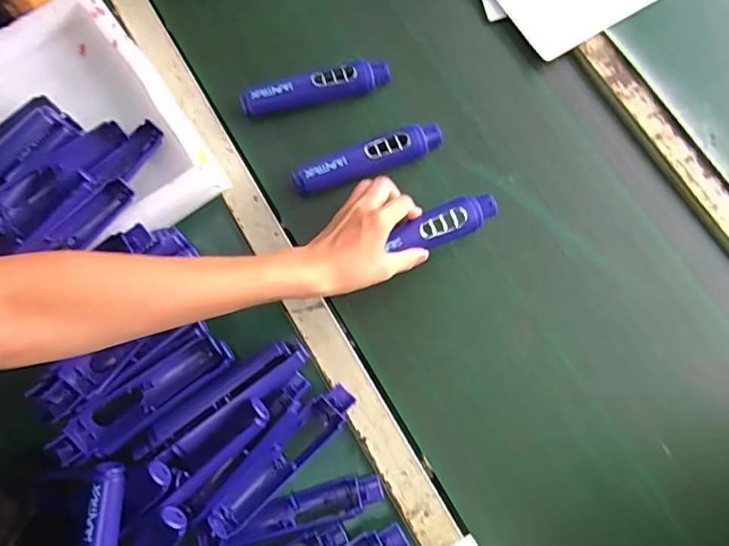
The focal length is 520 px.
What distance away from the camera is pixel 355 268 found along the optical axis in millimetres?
464

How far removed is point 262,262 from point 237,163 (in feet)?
0.70

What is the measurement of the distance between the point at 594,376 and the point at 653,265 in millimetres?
151

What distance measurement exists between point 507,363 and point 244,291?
0.974ft

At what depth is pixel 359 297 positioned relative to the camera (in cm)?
56.7

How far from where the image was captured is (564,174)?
63.1cm

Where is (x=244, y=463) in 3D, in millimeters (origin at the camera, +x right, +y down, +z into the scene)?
(-116, 183, 502)

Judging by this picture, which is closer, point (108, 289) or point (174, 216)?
point (108, 289)

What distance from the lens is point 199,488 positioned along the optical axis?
1.649ft

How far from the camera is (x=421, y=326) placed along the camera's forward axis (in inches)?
22.39

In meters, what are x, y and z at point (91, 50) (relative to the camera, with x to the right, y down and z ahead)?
(-0.321, -0.263, 0.615)

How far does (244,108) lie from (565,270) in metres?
0.40

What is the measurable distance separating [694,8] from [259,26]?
0.58 meters

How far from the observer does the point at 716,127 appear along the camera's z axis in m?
0.60

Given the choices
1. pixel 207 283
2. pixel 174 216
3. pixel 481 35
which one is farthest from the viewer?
pixel 481 35

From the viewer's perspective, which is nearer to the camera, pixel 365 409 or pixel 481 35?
pixel 365 409

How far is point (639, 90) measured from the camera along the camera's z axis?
613mm

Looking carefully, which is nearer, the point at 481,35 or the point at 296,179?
the point at 296,179

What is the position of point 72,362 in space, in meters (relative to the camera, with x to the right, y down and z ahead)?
(-0.271, 0.083, 0.483)

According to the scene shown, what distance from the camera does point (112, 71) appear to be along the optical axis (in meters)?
0.62

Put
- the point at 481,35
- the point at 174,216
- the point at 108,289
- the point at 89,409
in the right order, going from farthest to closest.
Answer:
1. the point at 481,35
2. the point at 174,216
3. the point at 89,409
4. the point at 108,289

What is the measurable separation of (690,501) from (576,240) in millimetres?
283

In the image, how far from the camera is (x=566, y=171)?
24.79 inches
